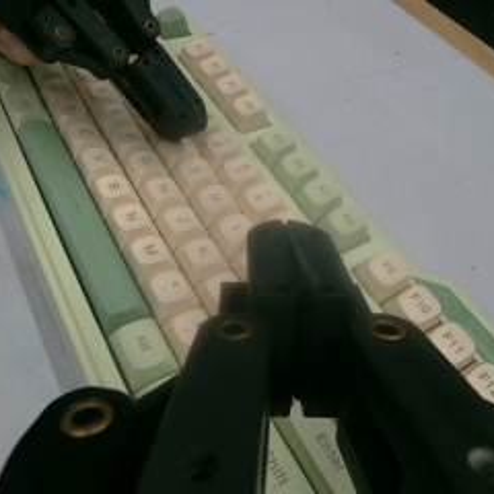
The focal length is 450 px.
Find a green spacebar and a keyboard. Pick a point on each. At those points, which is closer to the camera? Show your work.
Green spacebar: at (120, 307), depth ≈ 16.3 cm
Keyboard: at (140, 206), depth ≈ 19.4 cm
Depths: 16.3 < 19.4
Closer: green spacebar
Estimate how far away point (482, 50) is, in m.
0.469
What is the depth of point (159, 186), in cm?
20.0
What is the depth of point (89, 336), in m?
0.160
